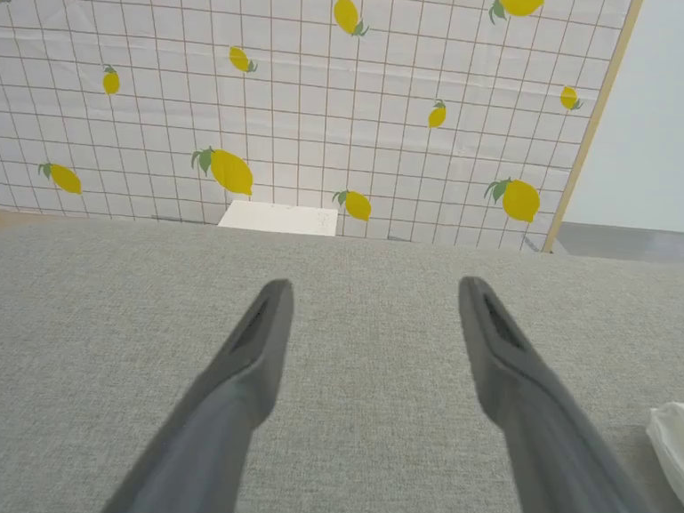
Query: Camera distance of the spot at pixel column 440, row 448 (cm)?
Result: 21.7
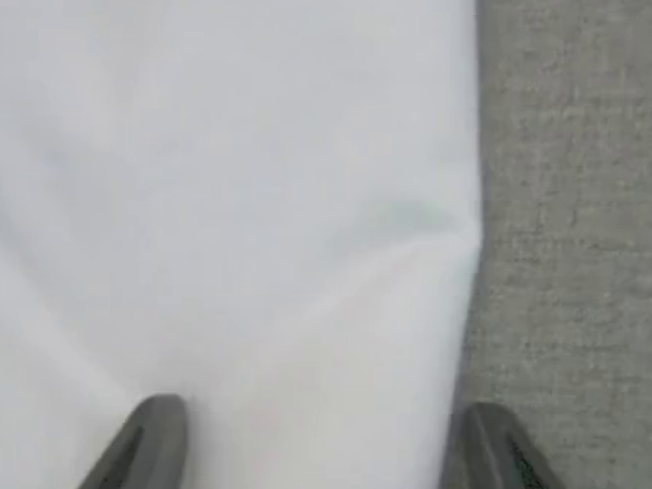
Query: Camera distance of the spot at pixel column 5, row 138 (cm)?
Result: 14.5
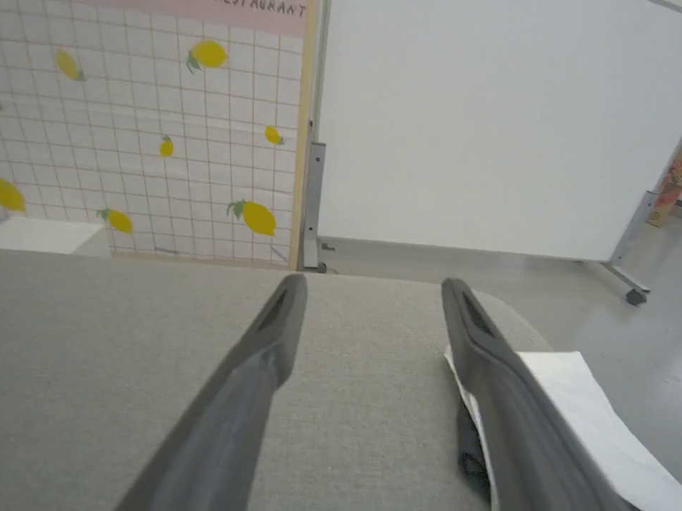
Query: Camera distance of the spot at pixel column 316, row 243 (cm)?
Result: 109.0
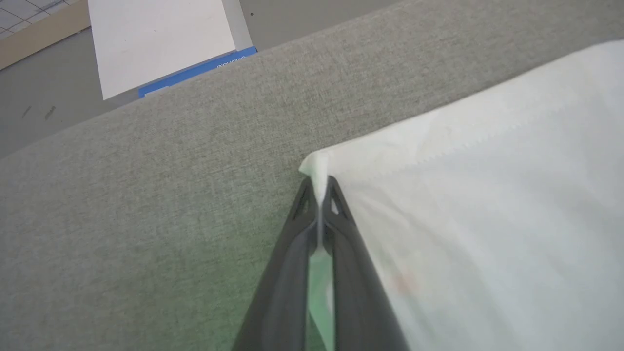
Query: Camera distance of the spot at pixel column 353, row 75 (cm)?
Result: 11.4
